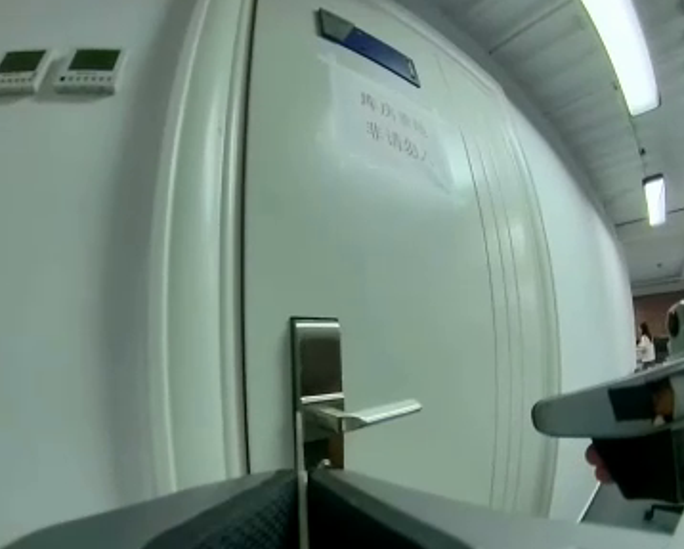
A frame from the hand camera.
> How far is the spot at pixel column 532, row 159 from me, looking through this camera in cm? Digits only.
110
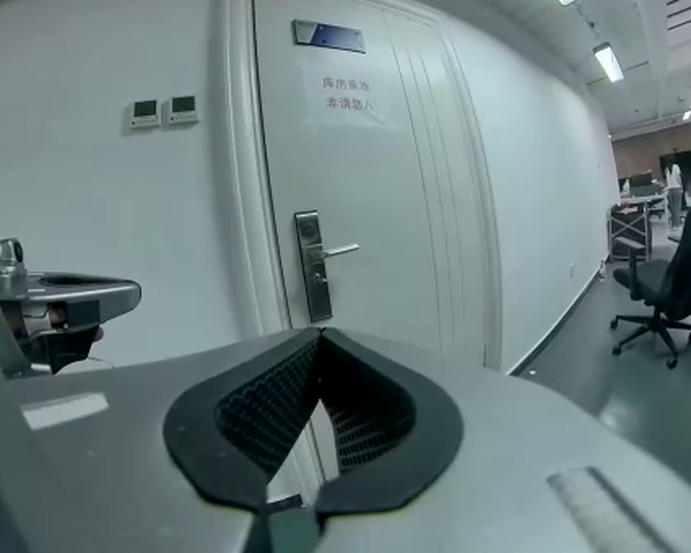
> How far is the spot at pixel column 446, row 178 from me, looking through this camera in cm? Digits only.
88
